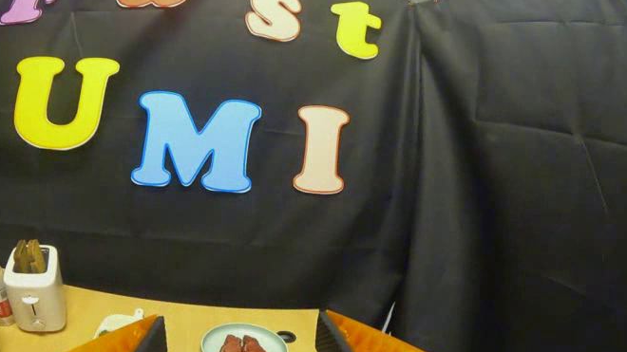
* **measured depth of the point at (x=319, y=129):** 94.2 centimeters
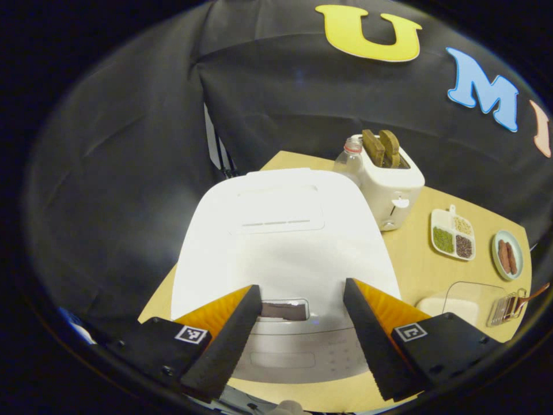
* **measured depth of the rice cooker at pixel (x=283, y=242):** 20.8 centimeters
